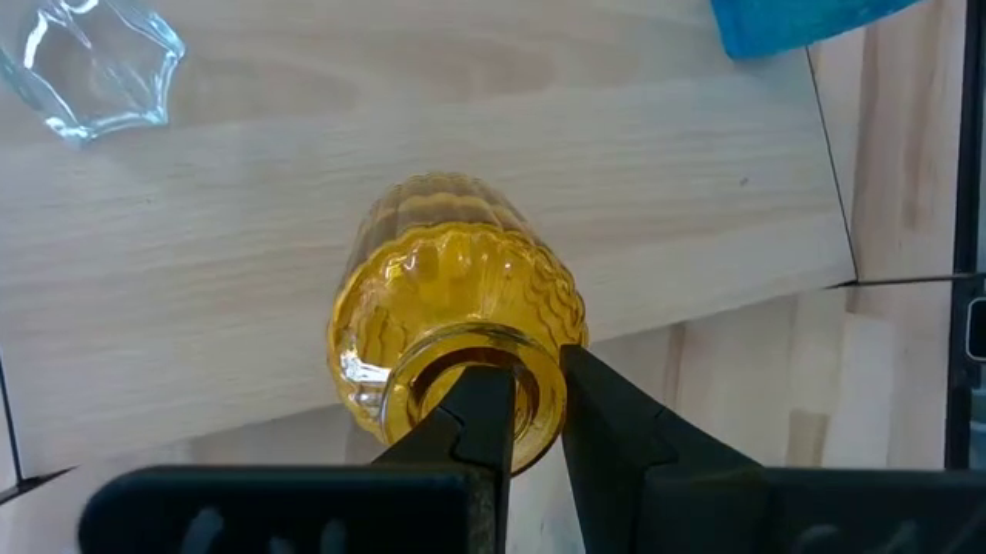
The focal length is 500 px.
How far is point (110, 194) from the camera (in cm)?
19.5
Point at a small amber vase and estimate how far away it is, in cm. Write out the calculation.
Pixel: (456, 297)
Edges: (341, 283), (558, 350)
Size in pixels = √((558 − 341)² + (350 − 283)²) = 227 px
Physical size ≈ 4.9 cm
Distance from the camera = focal length × physical size ÷ size in pixels = 500 × 4.9 ÷ 227 = 10.8 cm
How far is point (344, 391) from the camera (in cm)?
10.8
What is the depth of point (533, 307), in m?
0.10
